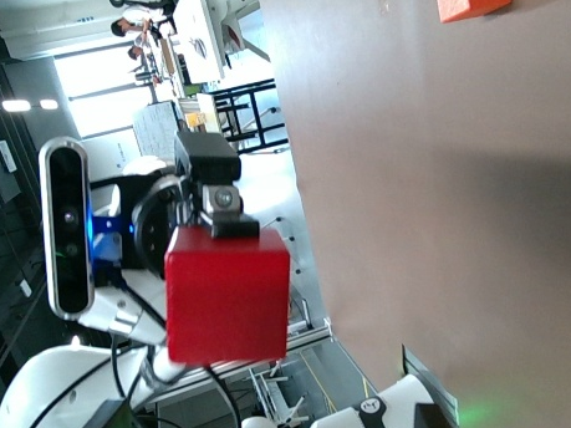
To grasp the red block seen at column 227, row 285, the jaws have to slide left.
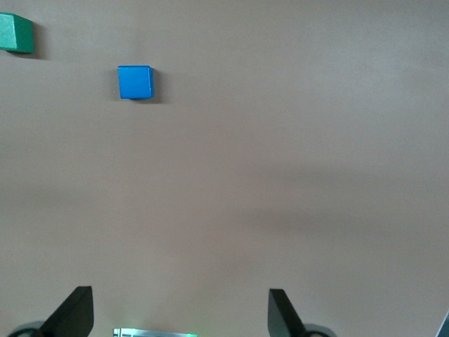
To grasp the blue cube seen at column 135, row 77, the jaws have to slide left.
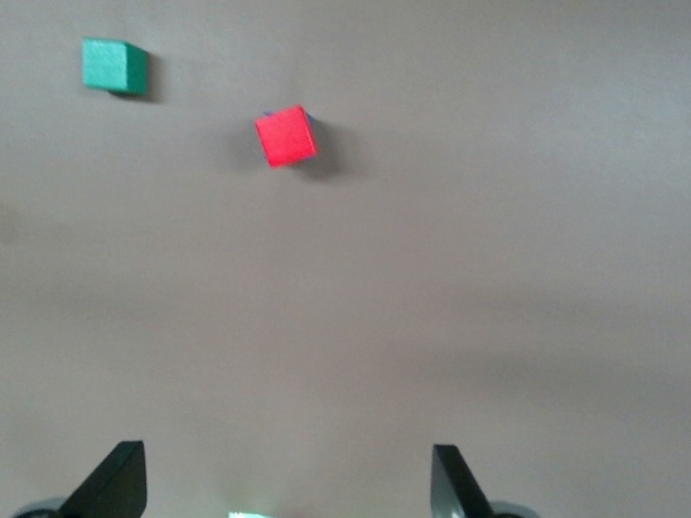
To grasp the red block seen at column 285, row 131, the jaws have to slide left.
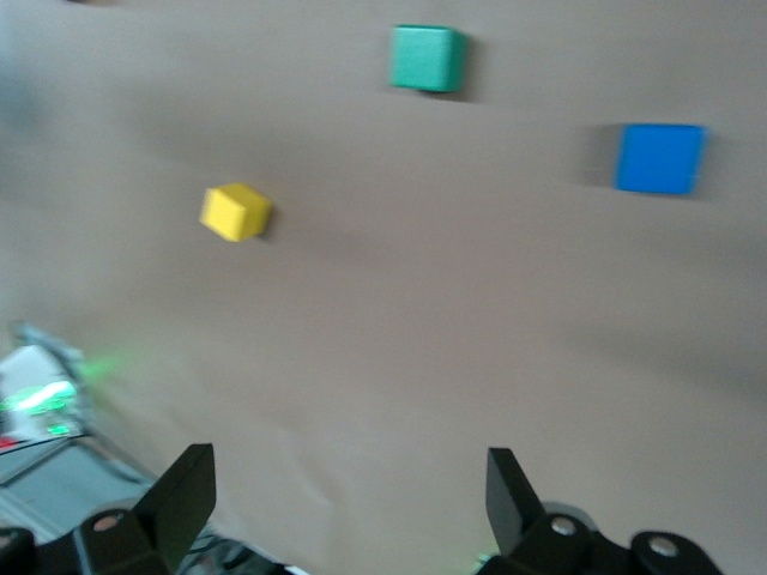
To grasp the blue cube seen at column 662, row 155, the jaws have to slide right.
